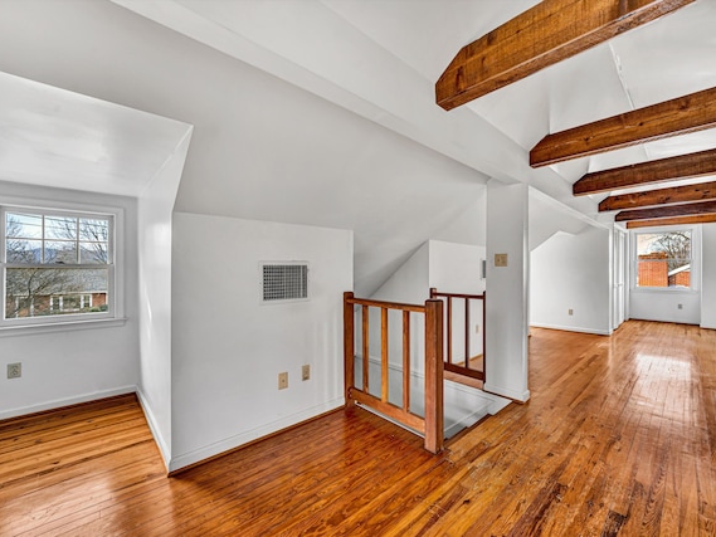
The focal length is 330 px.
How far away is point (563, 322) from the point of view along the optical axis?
613 centimetres

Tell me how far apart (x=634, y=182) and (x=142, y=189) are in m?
4.92

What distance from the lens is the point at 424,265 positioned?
3.77 meters

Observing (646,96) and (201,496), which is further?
(646,96)

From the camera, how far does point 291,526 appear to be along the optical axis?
156cm

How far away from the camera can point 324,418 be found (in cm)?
267

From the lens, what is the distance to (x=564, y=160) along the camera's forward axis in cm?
279

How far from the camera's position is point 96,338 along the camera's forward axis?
3.20 m

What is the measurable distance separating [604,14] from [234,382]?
2669 millimetres

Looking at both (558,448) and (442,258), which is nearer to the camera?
(558,448)

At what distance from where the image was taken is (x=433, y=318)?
2.12m

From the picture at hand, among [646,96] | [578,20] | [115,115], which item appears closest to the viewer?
[578,20]

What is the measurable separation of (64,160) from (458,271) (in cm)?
383

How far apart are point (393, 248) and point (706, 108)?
260 centimetres

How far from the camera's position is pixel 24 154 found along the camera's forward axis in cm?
217

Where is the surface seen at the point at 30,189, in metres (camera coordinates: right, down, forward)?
(-2.71, -0.66, 2.93)

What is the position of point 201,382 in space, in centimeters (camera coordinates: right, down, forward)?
(-96, 71, 212)

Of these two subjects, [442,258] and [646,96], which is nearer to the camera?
[646,96]

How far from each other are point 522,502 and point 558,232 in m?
5.27

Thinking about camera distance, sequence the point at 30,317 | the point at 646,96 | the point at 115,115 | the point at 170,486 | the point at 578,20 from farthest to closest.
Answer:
the point at 30,317 > the point at 646,96 > the point at 170,486 > the point at 115,115 > the point at 578,20

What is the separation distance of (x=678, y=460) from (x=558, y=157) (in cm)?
230

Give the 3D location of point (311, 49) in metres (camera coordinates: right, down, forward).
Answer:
(-0.18, -0.86, 1.32)

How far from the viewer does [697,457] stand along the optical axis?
6.36ft
